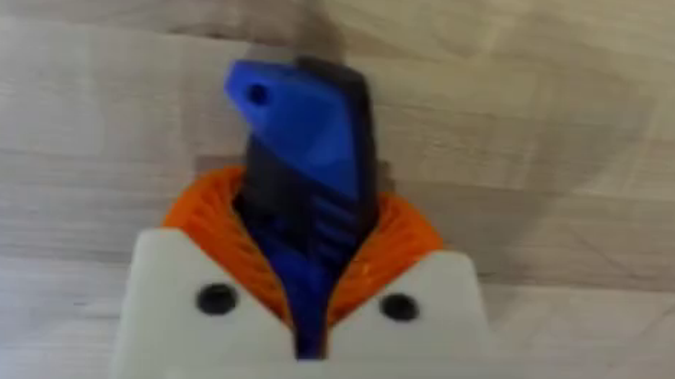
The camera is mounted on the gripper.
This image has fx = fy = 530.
The estimated depth of the spot at (622, 25) from the camera is 0.192 m.
From the lens, the spot at (466, 237) is about 0.221 m away.
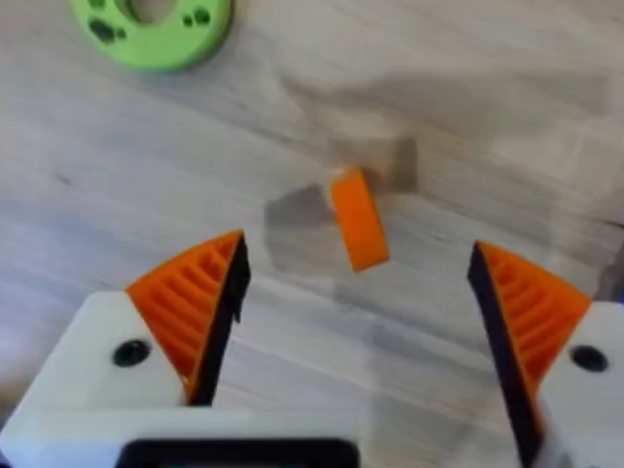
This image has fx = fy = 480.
The estimated depth of the spot at (393, 315) from the camera is 0.336 m.
From the lens, the spot at (195, 367) is about 0.123 m away.
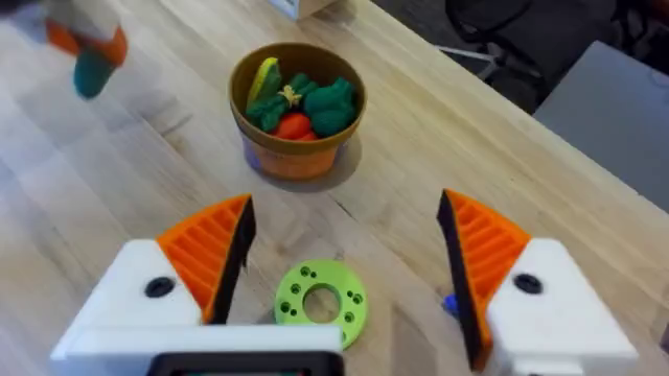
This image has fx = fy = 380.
The estimated depth of the spot at (155, 189) from the camera is 0.420 m.
From the lens, the spot at (279, 96) is about 0.411 m away.
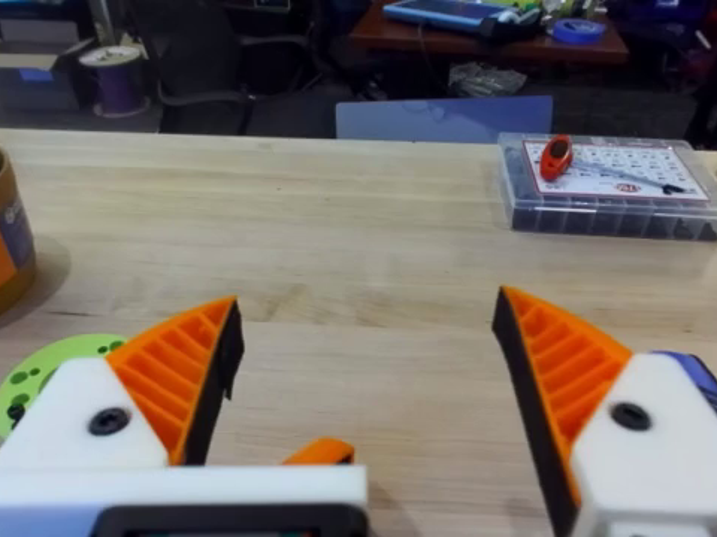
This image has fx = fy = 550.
The estimated depth of the spot at (414, 369) from the camera is 0.372 m.
From the lens, the spot at (88, 427) is about 0.113 m away.
